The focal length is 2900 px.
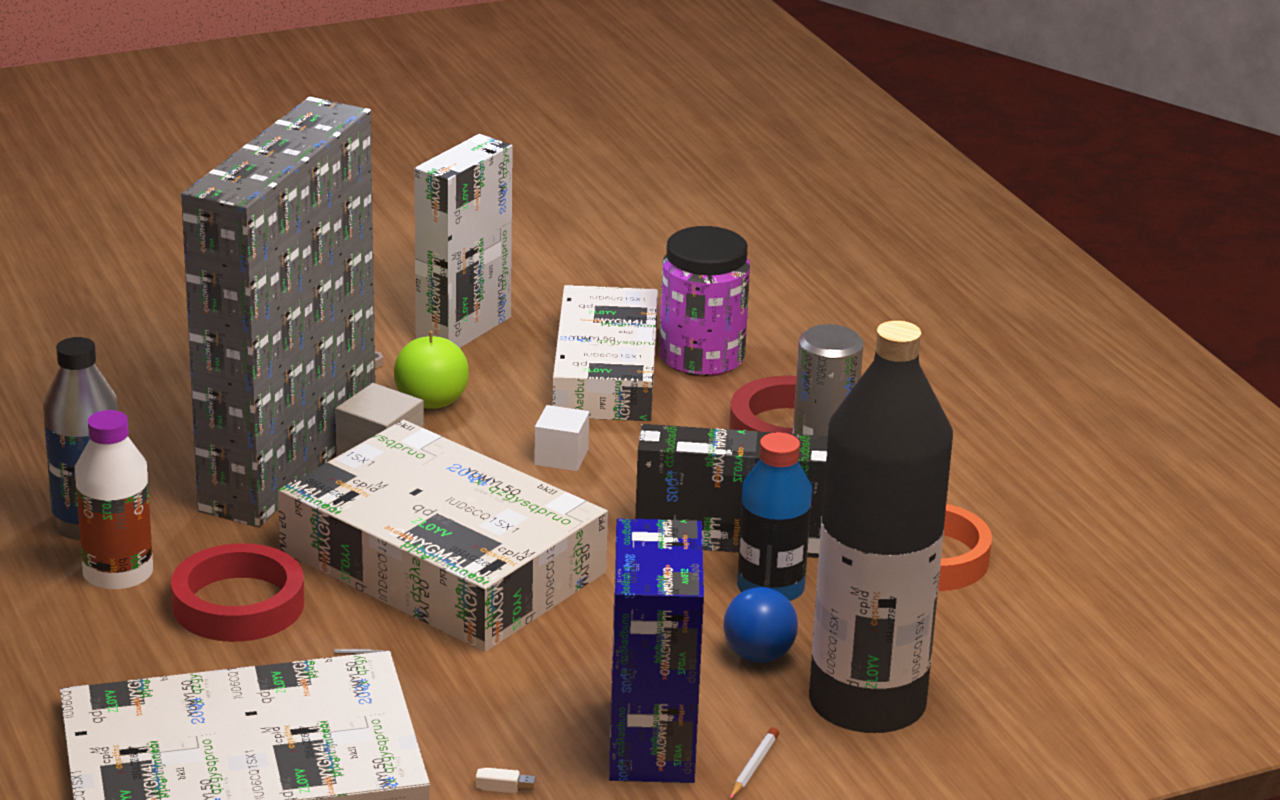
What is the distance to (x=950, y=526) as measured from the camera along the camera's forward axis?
235.3 cm

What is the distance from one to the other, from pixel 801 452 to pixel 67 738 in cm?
61.5

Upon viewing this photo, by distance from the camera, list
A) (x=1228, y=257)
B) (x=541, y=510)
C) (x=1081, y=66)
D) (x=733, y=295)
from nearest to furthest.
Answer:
(x=541, y=510) < (x=733, y=295) < (x=1228, y=257) < (x=1081, y=66)

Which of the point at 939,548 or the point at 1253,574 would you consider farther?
the point at 1253,574

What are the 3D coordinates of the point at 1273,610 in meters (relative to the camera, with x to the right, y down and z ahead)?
(0.499, 0.166, 2.279)

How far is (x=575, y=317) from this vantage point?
258.1cm

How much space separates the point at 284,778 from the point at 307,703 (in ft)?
0.296

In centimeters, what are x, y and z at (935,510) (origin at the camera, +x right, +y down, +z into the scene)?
(20.9, 7.8, 204.4)

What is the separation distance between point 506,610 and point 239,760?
25.6 centimetres

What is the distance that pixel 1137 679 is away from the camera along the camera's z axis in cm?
219.1

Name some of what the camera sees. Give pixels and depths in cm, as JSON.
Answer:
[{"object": "ball", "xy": [760, 624], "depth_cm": 216.0}]

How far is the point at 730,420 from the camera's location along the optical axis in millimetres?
2490

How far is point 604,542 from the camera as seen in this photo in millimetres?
2279

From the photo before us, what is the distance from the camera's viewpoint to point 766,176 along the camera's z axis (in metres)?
2.945

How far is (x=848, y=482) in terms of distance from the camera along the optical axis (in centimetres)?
202.9

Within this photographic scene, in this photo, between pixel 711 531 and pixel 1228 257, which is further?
pixel 1228 257

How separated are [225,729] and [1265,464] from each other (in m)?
0.940

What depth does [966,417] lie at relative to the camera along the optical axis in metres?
2.530
